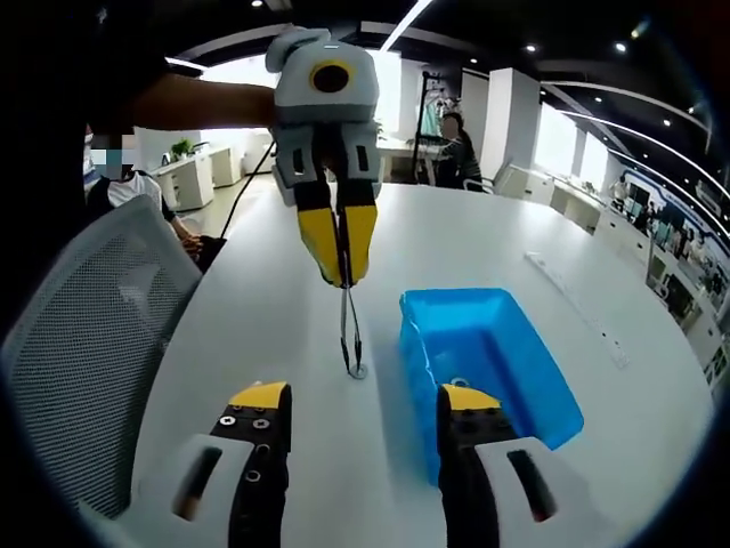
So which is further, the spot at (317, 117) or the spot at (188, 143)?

spot at (188, 143)

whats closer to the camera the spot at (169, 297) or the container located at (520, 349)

container located at (520, 349)

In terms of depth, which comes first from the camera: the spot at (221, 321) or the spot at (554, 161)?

spot at (221, 321)

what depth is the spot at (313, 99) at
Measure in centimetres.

13

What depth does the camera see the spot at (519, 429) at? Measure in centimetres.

15

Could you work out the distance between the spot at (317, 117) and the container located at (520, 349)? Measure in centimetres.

27

